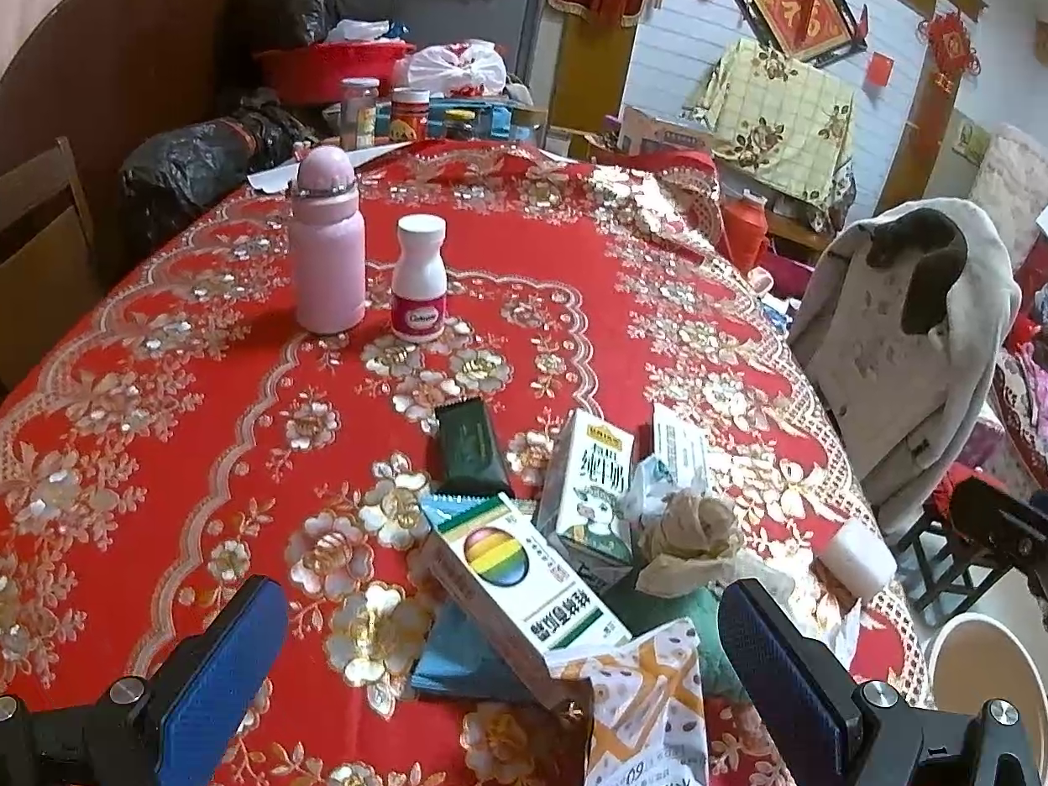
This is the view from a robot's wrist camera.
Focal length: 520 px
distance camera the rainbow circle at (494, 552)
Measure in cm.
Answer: approx. 24.2 centimetres
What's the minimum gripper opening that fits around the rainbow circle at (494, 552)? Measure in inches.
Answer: approx. 1.3 inches
